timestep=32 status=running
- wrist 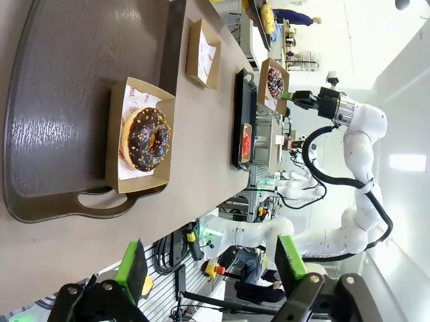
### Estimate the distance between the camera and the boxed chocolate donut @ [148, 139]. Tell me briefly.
The boxed chocolate donut @ [148, 139] sits about 322 mm away.

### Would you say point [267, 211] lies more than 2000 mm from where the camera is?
Yes

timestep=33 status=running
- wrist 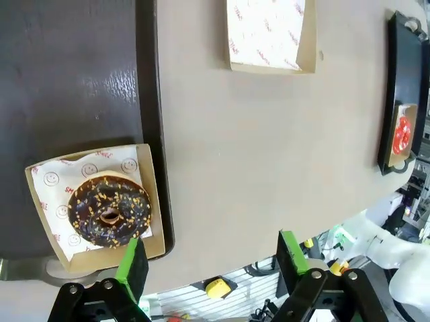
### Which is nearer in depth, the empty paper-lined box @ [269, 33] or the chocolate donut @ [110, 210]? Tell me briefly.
Should be the chocolate donut.

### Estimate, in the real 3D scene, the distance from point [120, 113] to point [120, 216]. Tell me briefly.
Estimated: 111 mm.

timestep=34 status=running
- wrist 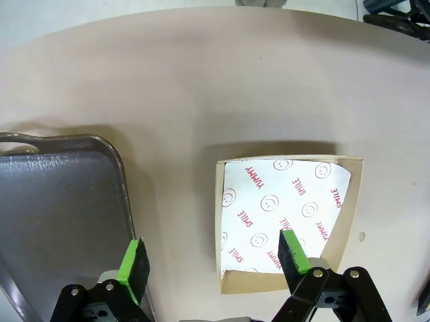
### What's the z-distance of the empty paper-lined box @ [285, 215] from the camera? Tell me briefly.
The depth is 231 mm.

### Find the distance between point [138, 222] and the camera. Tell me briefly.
Roughly 232 mm.

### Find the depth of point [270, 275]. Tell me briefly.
The camera is 246 mm from point [270, 275].

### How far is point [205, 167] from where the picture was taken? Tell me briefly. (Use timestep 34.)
About 216 mm from the camera.

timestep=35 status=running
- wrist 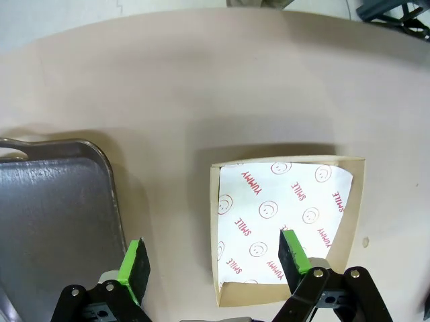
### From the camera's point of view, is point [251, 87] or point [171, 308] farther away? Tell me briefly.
Point [171, 308] is further away.

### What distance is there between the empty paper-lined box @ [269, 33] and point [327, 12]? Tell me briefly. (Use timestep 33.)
Estimated: 131 mm.

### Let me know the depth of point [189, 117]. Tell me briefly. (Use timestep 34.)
Maybe 204 mm.

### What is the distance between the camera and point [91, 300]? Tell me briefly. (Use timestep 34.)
About 77 mm from the camera.

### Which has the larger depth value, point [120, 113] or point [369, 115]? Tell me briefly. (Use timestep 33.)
My answer is point [369, 115].

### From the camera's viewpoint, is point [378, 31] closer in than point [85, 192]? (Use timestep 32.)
No

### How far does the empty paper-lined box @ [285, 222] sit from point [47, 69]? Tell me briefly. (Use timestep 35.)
My estimate is 270 mm.

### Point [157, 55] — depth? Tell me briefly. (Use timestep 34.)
188 mm, roughly.

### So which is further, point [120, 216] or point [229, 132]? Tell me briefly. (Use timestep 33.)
Probably point [229, 132].

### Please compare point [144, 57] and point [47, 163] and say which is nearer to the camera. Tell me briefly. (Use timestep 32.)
Pretty sure it's point [47, 163].

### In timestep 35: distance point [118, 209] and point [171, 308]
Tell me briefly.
Straight line: 133 mm.

